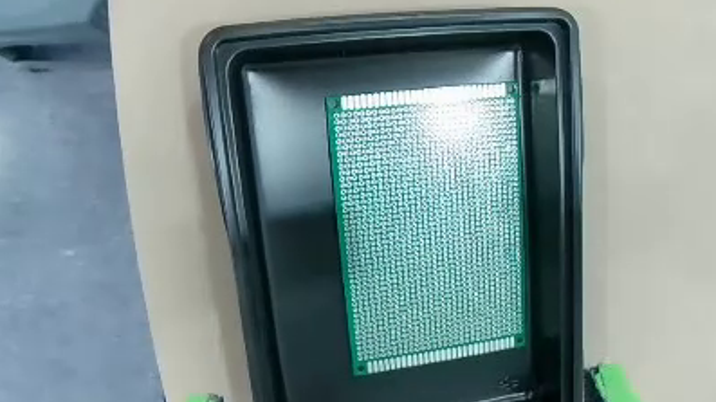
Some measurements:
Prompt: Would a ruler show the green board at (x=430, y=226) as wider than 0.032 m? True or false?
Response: True.

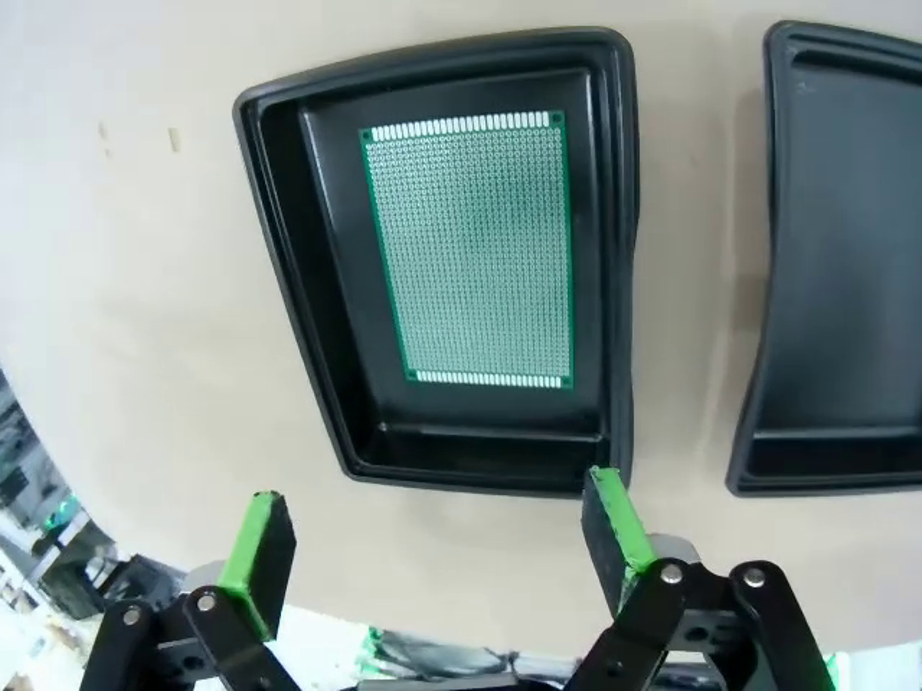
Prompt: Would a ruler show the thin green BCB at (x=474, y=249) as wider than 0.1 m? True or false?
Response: False.

